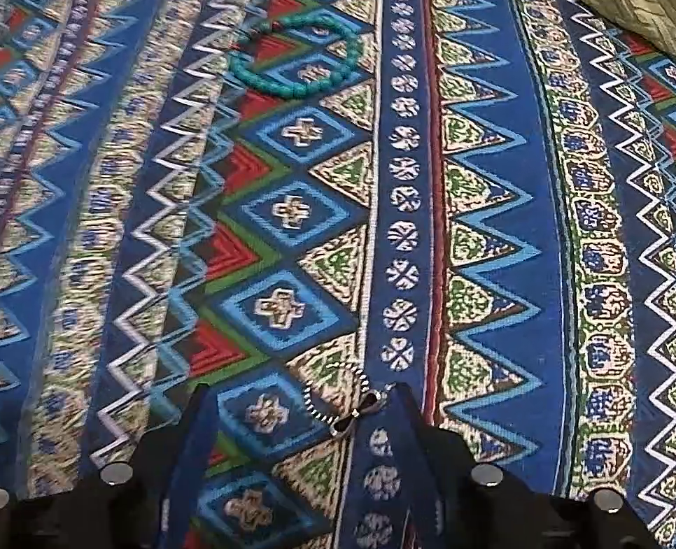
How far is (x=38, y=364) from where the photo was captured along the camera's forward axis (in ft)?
0.495

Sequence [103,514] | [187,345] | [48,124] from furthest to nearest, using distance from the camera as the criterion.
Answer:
[48,124] > [187,345] > [103,514]

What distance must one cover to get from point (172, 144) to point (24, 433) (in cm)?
14.7

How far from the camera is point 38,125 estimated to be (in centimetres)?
19.6

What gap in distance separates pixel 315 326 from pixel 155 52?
178mm

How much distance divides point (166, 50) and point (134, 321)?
0.152 metres

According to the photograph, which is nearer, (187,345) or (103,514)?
(103,514)

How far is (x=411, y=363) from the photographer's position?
0.143 m

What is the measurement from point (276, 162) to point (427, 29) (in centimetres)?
10.9

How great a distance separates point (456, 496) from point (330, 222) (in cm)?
11.1

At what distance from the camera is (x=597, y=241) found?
151mm

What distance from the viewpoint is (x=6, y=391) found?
0.147m

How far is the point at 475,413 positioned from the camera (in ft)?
0.444

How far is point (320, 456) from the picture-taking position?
0.135m

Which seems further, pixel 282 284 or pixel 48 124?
pixel 48 124

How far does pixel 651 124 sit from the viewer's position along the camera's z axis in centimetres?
16.7

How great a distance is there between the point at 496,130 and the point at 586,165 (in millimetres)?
43

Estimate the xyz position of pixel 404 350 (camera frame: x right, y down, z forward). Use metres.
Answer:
(0.023, 0.026, 0.145)

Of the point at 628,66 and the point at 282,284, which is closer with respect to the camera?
the point at 282,284

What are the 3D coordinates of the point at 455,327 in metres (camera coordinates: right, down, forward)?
(0.041, 0.018, 0.146)

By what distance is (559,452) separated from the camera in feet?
0.419

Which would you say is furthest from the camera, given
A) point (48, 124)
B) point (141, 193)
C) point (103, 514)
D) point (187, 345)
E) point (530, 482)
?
point (48, 124)

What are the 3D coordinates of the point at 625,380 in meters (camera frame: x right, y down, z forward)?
(0.110, 0.039, 0.133)
